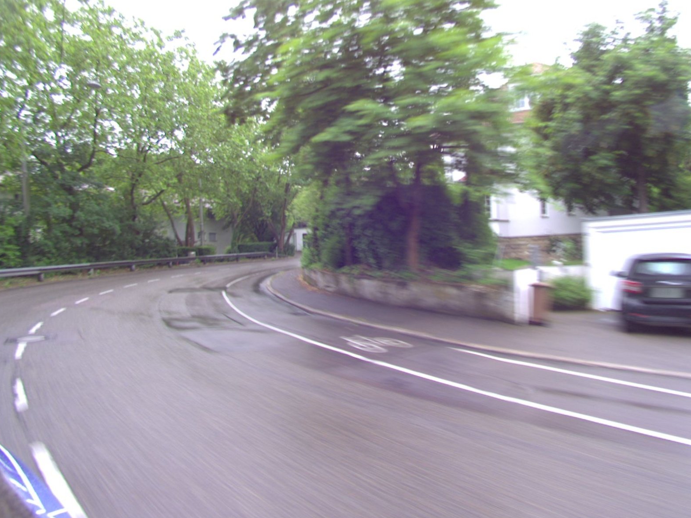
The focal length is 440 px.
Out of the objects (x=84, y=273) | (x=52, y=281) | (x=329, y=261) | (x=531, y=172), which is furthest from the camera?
(x=84, y=273)

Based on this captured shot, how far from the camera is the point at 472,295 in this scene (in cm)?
989

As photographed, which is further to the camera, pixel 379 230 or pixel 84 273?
pixel 84 273

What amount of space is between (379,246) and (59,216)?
2219 centimetres

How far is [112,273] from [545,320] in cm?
2832

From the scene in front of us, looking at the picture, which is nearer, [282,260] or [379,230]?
[379,230]

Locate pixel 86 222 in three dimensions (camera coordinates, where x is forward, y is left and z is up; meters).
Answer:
(28.13, 15.97, 2.24)

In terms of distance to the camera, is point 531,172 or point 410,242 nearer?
point 531,172

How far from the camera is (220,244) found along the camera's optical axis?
61.5 m

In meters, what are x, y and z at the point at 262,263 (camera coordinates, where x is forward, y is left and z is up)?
(41.99, 7.80, -0.39)

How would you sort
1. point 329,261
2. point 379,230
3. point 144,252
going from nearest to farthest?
1. point 379,230
2. point 329,261
3. point 144,252

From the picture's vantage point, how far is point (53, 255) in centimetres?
2713

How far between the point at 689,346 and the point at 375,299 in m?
7.66

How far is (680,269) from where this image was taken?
7.87m

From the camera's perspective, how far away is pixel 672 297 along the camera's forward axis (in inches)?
311

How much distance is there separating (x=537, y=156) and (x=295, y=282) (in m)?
12.1

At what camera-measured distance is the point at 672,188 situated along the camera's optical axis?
57.3 ft

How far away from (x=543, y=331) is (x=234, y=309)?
859 cm

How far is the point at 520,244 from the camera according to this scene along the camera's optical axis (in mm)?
23851

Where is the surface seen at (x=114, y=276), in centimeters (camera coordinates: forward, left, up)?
(2805, 1423, -103)

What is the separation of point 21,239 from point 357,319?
22.6 m

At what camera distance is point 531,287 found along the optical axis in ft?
30.3

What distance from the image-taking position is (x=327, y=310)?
11.8m
